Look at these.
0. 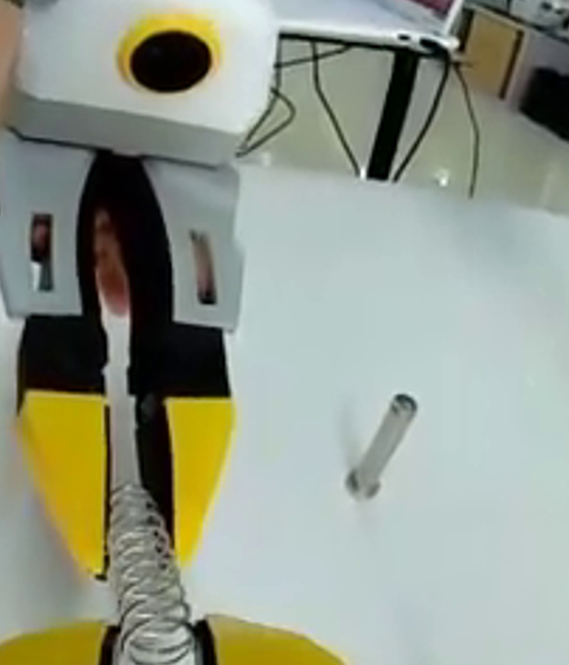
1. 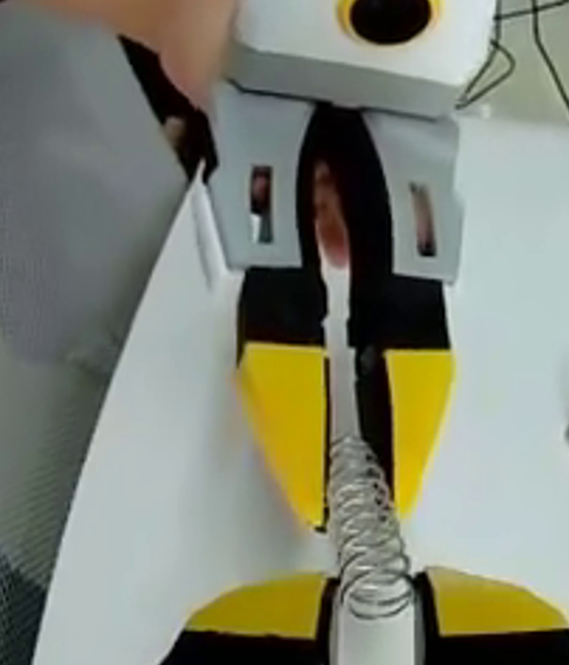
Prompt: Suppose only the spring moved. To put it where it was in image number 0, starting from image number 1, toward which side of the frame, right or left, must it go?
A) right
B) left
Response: B

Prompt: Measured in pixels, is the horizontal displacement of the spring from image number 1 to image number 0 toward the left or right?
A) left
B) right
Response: A

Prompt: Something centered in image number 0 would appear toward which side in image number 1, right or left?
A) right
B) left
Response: A

